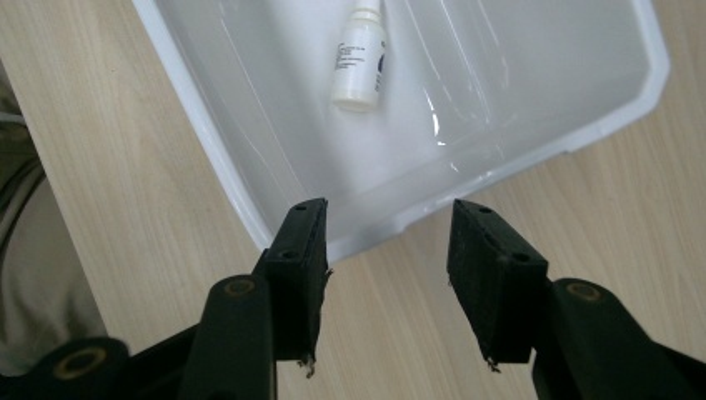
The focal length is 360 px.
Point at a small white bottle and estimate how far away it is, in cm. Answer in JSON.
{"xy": [362, 45], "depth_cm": 22.8}
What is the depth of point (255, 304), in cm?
6.5
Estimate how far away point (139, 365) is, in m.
0.06
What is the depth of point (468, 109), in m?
0.27
